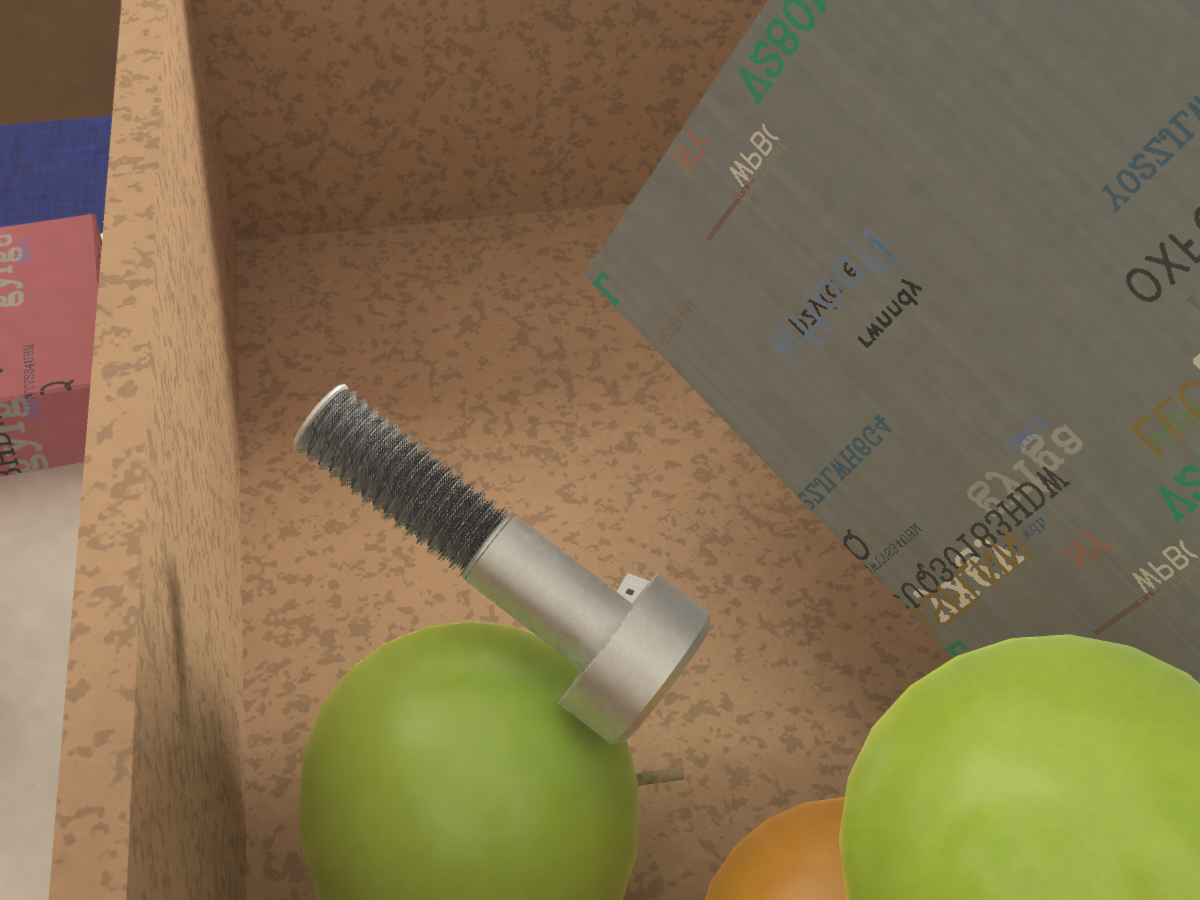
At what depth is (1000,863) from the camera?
8.69 inches

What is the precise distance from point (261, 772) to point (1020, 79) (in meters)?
0.225

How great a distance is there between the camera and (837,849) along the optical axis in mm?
289

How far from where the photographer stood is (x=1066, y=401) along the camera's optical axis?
11.73 inches

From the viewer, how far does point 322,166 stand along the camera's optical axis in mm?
504

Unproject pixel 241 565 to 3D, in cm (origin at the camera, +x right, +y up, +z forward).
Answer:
(-9.3, -3.0, 41.9)

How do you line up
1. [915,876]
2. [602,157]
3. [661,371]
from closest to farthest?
[915,876], [661,371], [602,157]

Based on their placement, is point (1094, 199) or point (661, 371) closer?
point (1094, 199)

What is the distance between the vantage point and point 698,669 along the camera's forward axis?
0.396 m

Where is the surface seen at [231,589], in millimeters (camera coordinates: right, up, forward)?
(-89, -34, 390)

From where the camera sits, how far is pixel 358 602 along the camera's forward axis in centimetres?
41.1

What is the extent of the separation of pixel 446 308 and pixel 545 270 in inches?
1.39

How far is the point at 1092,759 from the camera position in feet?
0.732

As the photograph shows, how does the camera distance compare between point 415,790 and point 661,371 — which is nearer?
point 415,790

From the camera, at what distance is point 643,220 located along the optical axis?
34.1 cm

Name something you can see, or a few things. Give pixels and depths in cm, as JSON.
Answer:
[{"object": "bolt", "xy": [516, 567], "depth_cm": 29.5}]

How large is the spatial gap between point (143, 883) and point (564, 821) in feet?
0.282
